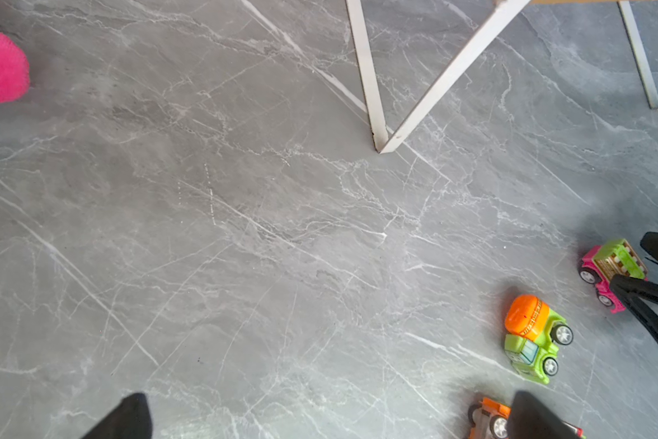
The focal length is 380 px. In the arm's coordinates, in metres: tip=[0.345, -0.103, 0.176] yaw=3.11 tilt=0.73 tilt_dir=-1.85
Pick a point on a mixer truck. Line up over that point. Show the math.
Mixer truck: at (535, 339)
Going straight down, the gripper lands at: (280, 342)
Error right in the image ≈ 0.176 m
Error up in the image ≈ 0.000 m
Image right, in the arm's axes = (cos(yaw), sin(yaw)) = (cos(3.11), sin(3.11)) = (-1.000, 0.032)
Image up, in the arm's axes = (-sin(yaw), cos(yaw)) = (-0.032, -1.000)
Move = error right × image right + error up × image up = 0.176 × (-1.000, 0.032) + 0.000 × (-0.032, -1.000) = (-0.176, 0.006) m
New position = tip + move = (0.345, -0.103) + (-0.176, 0.006) = (0.169, -0.097) m
Length of the move = √((-0.176)² + 0.006²) = 0.176 m
Lined up before moving (within 0.02 m)? 0.176 ≥ 0.02, so no
